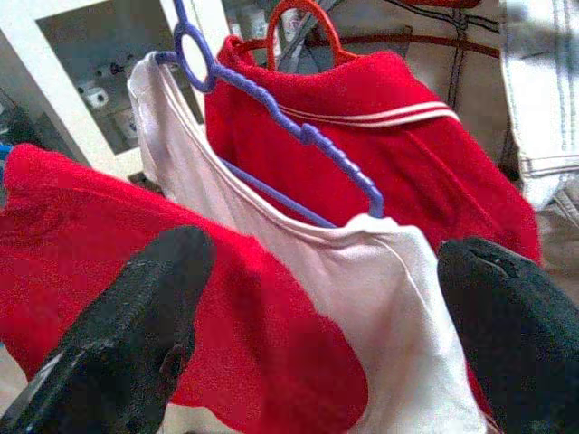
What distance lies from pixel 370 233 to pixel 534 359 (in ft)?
0.377

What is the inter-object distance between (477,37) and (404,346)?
0.244 m

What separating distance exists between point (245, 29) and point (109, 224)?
881 mm

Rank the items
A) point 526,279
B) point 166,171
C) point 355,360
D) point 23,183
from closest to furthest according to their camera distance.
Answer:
point 526,279 → point 23,183 → point 355,360 → point 166,171

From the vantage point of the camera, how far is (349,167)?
183 mm

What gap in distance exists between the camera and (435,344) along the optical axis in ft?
0.602

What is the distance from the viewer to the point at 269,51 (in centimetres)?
27.9

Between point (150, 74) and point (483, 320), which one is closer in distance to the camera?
point (483, 320)

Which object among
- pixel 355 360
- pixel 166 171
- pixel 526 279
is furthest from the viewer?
pixel 166 171

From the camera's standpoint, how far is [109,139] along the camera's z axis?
0.903 metres

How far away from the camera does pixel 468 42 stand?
29.0 centimetres

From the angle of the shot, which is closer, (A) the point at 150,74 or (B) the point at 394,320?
(B) the point at 394,320

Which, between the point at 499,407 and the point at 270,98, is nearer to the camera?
the point at 499,407

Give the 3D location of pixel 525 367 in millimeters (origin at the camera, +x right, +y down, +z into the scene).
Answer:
(42, 27, 66)

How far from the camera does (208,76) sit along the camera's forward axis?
0.221 m

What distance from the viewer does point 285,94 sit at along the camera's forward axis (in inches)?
9.92

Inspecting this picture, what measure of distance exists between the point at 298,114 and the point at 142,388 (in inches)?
8.49

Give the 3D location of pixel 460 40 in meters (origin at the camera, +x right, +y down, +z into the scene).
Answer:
(0.137, -0.148, 0.294)

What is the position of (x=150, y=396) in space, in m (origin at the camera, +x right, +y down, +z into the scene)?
(-0.027, 0.033, 0.068)

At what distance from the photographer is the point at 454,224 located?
0.208 meters

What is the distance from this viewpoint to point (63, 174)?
0.546 feet

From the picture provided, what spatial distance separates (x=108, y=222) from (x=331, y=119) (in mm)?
146

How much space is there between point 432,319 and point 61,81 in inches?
35.08
